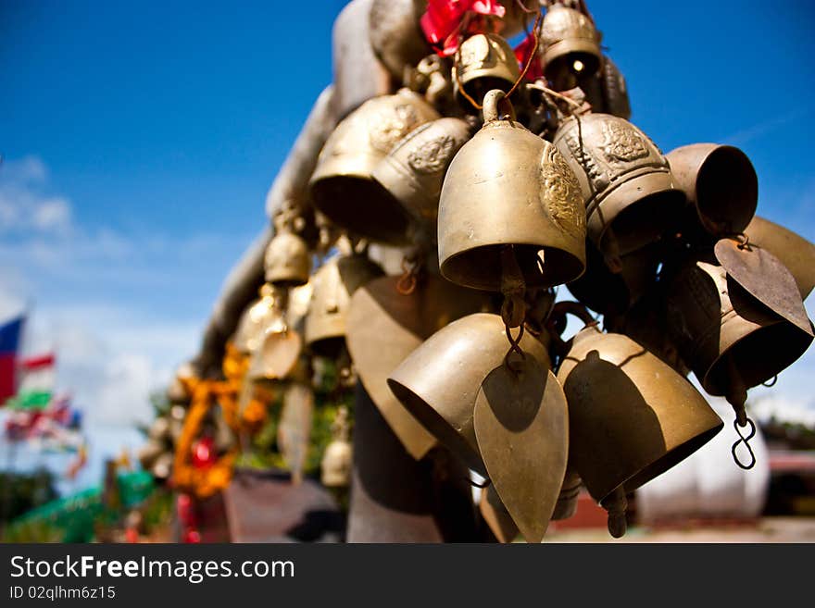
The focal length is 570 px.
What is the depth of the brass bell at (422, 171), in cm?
39.3
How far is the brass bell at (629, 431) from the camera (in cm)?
32.2
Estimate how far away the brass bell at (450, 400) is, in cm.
33.5
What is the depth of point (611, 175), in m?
0.35
